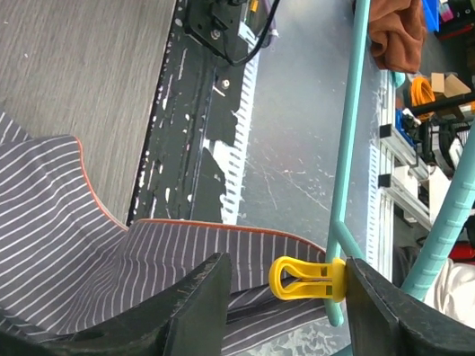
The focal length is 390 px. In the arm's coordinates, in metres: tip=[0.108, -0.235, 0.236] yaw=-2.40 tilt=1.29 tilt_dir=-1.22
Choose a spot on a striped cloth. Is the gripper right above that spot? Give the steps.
Striped cloth: pixel (47, 269)
Spot straight below the gripper: (285, 264)
Error right in the picture ~ -0.004 m
Error up in the picture ~ 0.009 m
Picture right, in the arm's axes = (cos(yaw), sin(yaw)) = (cos(-2.40), sin(-2.40)) = (-0.737, -0.675)
Picture up, in the arm's axes = (-sin(yaw), cos(yaw)) = (0.675, -0.737)
Move = error right * picture right + error up * picture up = -0.004 * (-0.737, -0.675) + 0.009 * (0.675, -0.737) = (0.009, -0.004) m
Target = tip + move = (0.108, -0.235) + (0.009, -0.004) = (0.117, -0.239) m
Length of the move = sqrt(0.009**2 + (-0.004)**2) = 0.010 m
Lined up (within 0.02 m)? 0.010 < 0.02, so yes
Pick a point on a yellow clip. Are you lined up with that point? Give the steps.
Yellow clip: pixel (319, 283)
Spot straight below the gripper: (285, 264)
Error right in the picture ~ 0.005 m
Error up in the picture ~ -0.008 m
Picture right, in the arm's axes = (cos(yaw), sin(yaw)) = (cos(-2.40), sin(-2.40)) = (-0.737, -0.675)
Picture up, in the arm's axes = (-sin(yaw), cos(yaw)) = (0.675, -0.737)
Move = error right * picture right + error up * picture up = 0.005 * (-0.737, -0.675) + (-0.008) * (0.675, -0.737) = (-0.009, 0.003) m
Target = tip + move = (0.108, -0.235) + (-0.009, 0.003) = (0.099, -0.232) m
Length of the move = sqrt((-0.009)**2 + 0.003**2) = 0.009 m
Lined up (within 0.02 m)? 0.009 < 0.02, so yes
